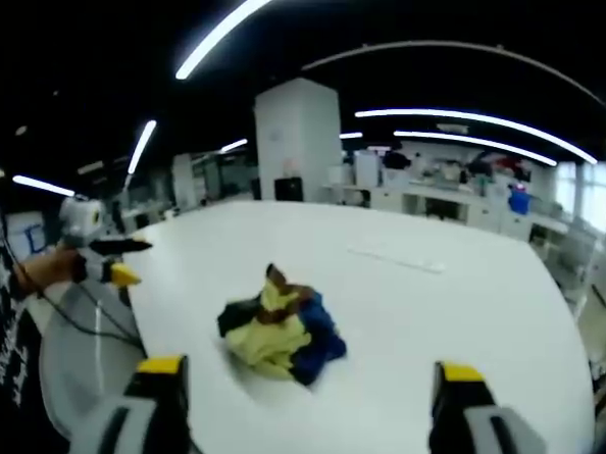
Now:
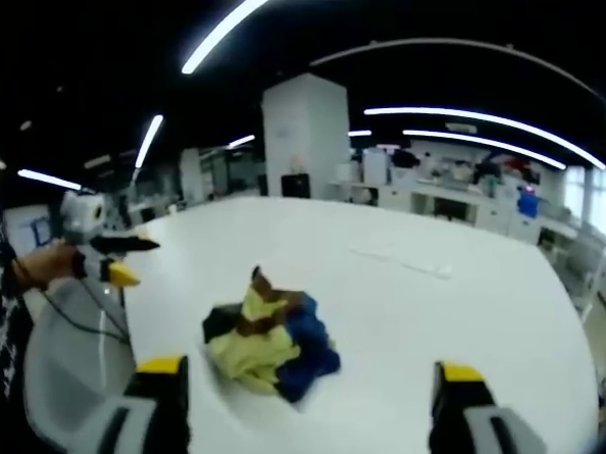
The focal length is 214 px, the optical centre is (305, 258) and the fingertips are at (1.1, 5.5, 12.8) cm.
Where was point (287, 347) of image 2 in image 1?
[299, 334]
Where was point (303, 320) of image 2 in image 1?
[313, 310]
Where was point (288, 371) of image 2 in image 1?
[301, 357]
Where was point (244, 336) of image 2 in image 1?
[263, 324]
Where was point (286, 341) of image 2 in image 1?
[299, 328]
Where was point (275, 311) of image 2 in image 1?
[288, 303]
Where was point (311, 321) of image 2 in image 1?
[319, 311]
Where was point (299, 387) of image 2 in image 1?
[311, 371]
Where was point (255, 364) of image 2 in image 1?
[272, 351]
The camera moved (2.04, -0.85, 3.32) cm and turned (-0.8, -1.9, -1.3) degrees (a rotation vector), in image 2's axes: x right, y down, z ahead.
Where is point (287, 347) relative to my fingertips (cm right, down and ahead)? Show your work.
Match in image 1: (299, 334)
Lens distortion: too large to triangulate
Estimated depth ≈ 23.3 cm
Right of the camera ≈ -2.1 cm
Down from the camera ≈ 10.3 cm
From the fingertips = (right, down, depth) − fingertips = (-2.1, 10.3, 23.3) − (1.1, 5.5, 12.8) = (-3.2, 4.8, 10.5) cm
Would closing now pinch that exact spot? no
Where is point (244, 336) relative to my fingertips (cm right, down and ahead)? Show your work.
Match in image 1: (263, 324)
Lens distortion: too large to triangulate
Estimated depth ≈ 21.1 cm
Right of the camera ≈ -6.5 cm
Down from the camera ≈ 8.2 cm
From the fingertips = (right, down, depth) − fingertips = (-6.5, 8.2, 21.1) − (1.1, 5.5, 12.8) = (-7.6, 2.7, 8.3) cm
Would closing now pinch that exact spot? no
